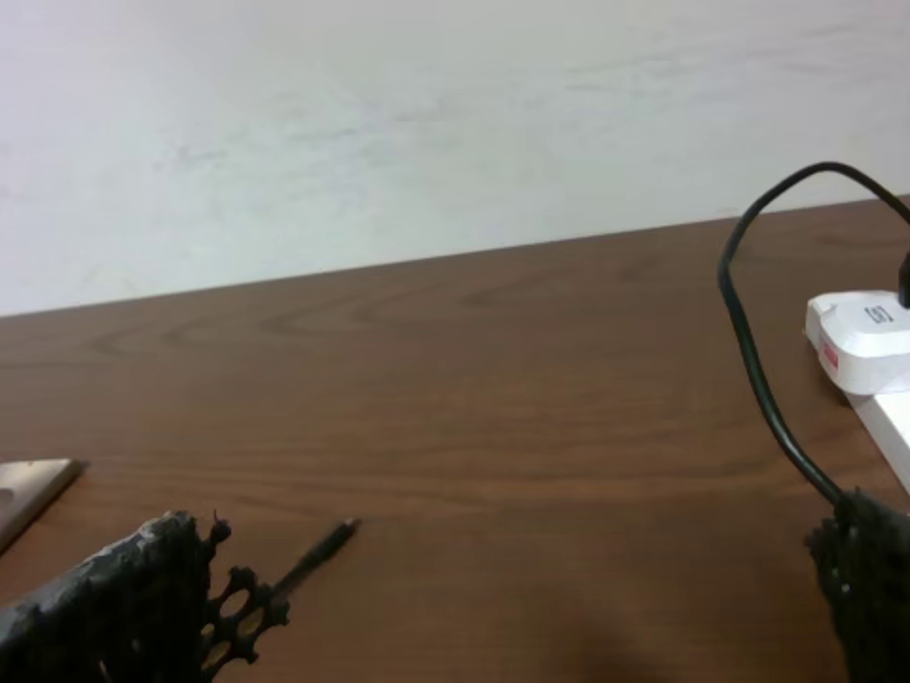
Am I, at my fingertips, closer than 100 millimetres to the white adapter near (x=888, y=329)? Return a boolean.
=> False
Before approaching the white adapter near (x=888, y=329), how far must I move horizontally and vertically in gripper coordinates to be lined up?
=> Right 194 millimetres, down 52 millimetres
